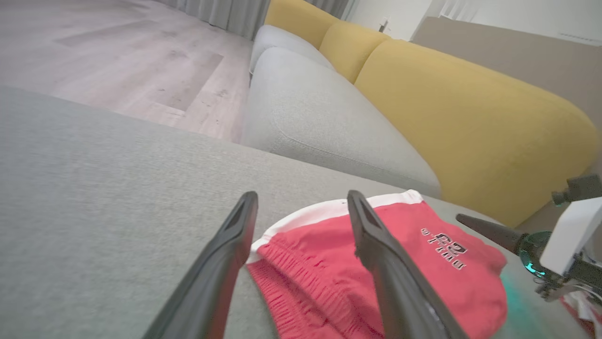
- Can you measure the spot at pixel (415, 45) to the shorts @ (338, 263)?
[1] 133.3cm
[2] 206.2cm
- 1
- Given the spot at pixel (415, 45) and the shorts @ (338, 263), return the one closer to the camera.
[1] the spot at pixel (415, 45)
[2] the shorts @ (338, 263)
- 2
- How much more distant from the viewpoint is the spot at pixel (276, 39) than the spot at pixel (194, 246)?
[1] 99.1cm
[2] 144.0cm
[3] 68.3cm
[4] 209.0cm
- 2
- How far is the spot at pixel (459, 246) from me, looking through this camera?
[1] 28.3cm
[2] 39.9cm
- 1
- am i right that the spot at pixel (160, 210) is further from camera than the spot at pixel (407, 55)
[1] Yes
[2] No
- 2
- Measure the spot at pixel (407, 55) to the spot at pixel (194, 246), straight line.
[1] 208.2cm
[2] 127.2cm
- 2
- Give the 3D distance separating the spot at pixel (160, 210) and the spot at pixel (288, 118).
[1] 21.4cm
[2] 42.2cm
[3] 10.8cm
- 2
